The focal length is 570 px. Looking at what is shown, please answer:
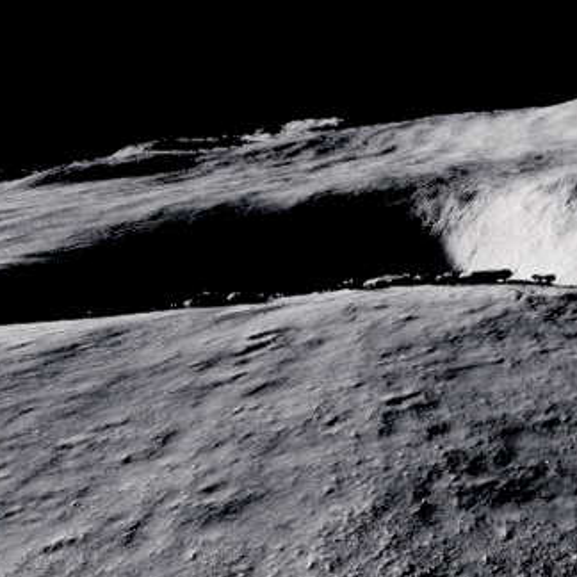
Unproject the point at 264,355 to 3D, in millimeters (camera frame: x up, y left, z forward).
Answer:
(-1665, 569, 14840)

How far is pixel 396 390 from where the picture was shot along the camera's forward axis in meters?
11.9

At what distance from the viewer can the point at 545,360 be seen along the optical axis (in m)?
12.7

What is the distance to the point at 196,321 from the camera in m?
18.8

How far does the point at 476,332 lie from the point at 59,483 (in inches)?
399

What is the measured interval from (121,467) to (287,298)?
12.5m

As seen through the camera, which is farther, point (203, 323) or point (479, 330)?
point (203, 323)

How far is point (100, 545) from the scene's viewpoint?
8426 mm

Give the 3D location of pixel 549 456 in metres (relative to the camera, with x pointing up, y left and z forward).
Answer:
(-2.68, -4.21, 9.20)

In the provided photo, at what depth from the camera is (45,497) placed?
984 centimetres

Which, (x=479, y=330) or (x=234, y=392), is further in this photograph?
(x=479, y=330)

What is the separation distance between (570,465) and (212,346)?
32.0 ft

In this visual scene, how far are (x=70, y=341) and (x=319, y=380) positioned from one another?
374 inches

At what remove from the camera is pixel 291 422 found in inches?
436

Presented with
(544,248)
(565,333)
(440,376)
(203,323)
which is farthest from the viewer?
(544,248)

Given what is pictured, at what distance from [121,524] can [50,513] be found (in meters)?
1.38

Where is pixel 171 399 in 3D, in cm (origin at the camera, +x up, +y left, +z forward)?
(-239, 251, 1292)

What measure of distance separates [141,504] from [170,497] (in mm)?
426

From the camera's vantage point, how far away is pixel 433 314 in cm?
1659

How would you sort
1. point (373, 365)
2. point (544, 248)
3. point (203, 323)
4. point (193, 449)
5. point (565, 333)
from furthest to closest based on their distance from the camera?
point (544, 248), point (203, 323), point (565, 333), point (373, 365), point (193, 449)

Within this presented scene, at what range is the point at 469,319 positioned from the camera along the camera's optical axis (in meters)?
15.9

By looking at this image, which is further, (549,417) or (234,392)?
(234,392)

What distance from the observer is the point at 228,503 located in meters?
8.97
